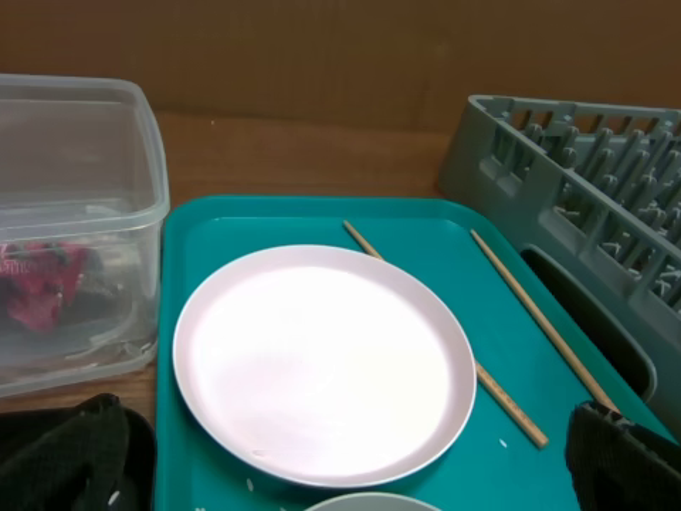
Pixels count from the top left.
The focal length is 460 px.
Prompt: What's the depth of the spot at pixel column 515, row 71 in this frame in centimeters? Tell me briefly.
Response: Depth: 62.8 cm.

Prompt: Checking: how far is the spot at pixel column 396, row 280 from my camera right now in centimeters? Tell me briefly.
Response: Close to 34.5 cm.

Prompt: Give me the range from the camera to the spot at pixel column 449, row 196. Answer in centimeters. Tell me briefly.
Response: Somewhere near 50.8 cm.

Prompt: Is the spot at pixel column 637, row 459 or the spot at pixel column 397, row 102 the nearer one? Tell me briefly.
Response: The spot at pixel column 637, row 459 is closest.

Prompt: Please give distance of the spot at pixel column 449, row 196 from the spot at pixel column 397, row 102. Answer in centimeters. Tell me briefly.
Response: Roughly 18.3 cm.

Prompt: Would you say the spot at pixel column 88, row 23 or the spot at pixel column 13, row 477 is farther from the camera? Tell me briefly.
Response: The spot at pixel column 88, row 23 is the farther one.

